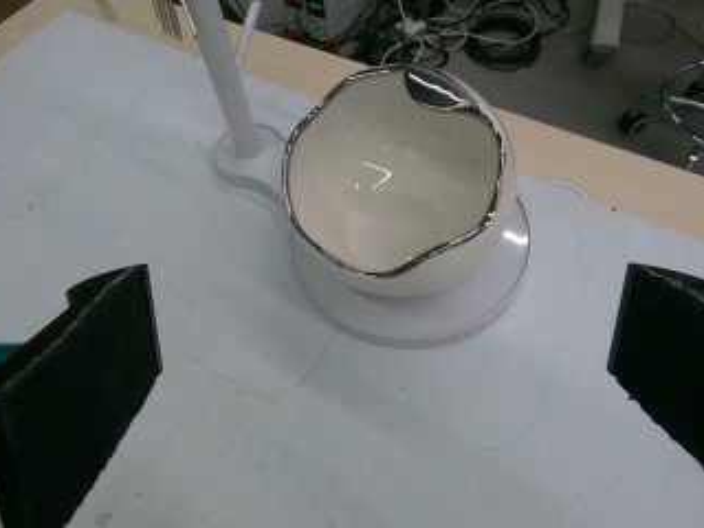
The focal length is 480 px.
(1) I want to know how far the bowl seen at (394, 174) is from the post seen at (225, 89).
Solution: 12.9 centimetres
(2) Camera distance of the bowl seen at (394, 174)?
Solution: 33.4 centimetres
(3) How far into the scene is the post seen at (225, 89), counting from the camera?
Solution: 32.0 centimetres
(4) Tell me the distance from the camera to the surface at (148, 443).
Solution: 28.3 centimetres
(5) From where this photo was taken, how far away is the surface at (36, 106)?
Solution: 43.9 centimetres
(6) what depth is the surface at (317, 412) at
Solution: 29.0 centimetres
(7) How far does the camera sit from the surface at (113, 42)?
Solution: 48.2 centimetres
